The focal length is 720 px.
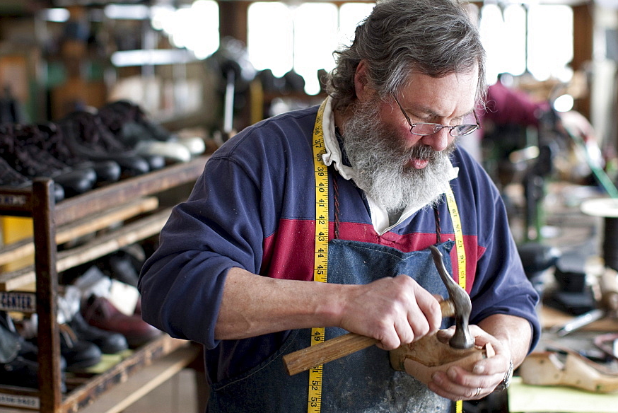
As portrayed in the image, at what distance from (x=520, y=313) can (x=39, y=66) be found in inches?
327

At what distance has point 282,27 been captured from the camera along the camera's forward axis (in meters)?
12.1

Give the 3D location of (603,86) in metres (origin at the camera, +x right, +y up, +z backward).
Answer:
(4.55, 1.85, -11.01)

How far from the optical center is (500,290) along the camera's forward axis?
187 cm

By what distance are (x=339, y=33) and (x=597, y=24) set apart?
10.0 m

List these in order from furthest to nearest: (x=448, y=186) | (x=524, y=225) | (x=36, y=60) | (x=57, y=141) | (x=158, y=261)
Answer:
1. (x=36, y=60)
2. (x=524, y=225)
3. (x=57, y=141)
4. (x=448, y=186)
5. (x=158, y=261)

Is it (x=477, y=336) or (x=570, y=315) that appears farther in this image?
(x=570, y=315)

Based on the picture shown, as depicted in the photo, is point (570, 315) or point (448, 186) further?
point (570, 315)

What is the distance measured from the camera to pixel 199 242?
58.9 inches

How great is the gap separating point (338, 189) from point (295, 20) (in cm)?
1077

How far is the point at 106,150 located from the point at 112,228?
0.82m

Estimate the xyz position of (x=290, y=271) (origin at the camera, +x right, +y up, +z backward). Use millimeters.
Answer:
(-42, -152, -1682)

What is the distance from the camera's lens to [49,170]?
2.58m

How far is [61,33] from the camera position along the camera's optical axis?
9.25 meters

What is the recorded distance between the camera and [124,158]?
2794 mm

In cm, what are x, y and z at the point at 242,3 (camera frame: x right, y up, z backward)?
(-111, 338, -1198)

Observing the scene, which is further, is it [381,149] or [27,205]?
[27,205]

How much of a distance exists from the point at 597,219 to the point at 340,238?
3.50 meters

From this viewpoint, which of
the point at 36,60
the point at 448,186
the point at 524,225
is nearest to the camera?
the point at 448,186

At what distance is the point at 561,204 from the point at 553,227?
2.15ft

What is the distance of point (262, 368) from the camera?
168cm

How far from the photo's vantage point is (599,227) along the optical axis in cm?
431

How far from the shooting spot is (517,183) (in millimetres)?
5976
